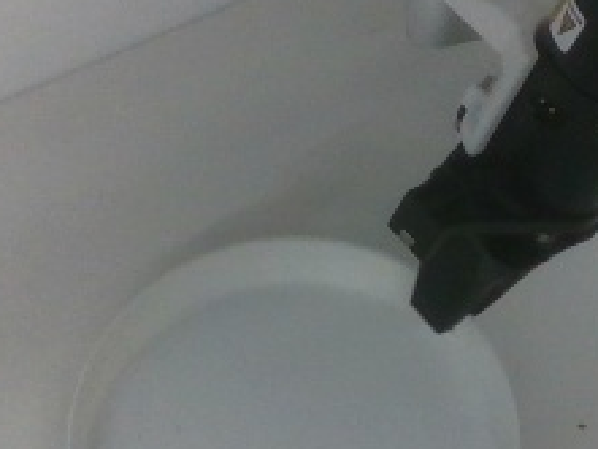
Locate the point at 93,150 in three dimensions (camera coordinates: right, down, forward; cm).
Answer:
(-10.9, -4.0, 66.6)

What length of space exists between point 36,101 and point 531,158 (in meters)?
0.347

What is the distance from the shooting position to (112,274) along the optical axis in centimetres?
61.0

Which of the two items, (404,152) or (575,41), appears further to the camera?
(404,152)

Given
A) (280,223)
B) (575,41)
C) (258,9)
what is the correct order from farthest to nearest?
(258,9) → (280,223) → (575,41)

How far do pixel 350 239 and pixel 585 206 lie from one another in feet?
0.654

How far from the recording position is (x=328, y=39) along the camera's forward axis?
728mm

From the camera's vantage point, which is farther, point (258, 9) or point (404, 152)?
point (258, 9)

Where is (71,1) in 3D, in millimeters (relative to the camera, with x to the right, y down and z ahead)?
(-122, -120, 677)

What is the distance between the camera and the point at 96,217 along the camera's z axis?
0.635 metres

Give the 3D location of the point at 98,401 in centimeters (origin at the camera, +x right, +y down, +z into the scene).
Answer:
(-8.9, 7.9, 55.3)

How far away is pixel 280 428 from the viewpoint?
1.790ft

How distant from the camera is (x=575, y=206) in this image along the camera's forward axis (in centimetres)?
44.1

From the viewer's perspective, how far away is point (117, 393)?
560mm

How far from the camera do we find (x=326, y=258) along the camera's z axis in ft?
1.968

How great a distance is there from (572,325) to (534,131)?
18.1cm

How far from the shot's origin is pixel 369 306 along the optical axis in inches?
23.18

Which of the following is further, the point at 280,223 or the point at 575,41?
the point at 280,223

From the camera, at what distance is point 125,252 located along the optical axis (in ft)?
2.033

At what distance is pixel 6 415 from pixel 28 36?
221mm

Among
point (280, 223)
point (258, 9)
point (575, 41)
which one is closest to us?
point (575, 41)

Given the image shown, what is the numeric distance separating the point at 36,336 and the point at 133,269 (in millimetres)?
58

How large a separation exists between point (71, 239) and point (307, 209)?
0.392 ft
